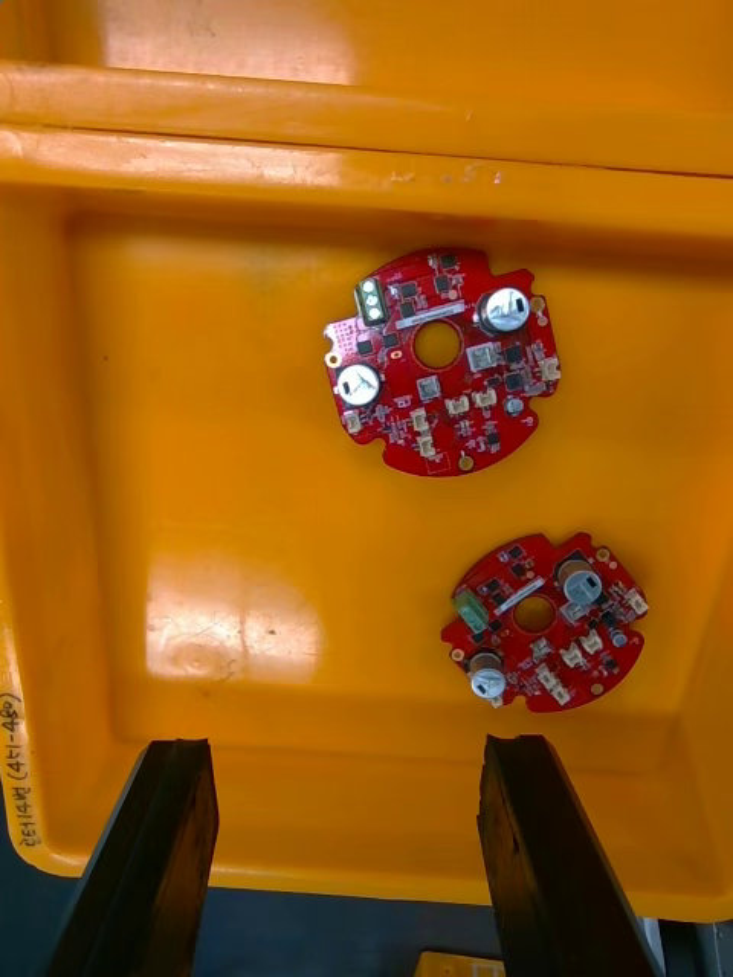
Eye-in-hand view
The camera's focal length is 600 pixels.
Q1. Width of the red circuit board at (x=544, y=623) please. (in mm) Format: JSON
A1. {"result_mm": 86}

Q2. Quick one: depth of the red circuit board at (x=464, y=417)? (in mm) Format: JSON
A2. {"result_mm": 245}

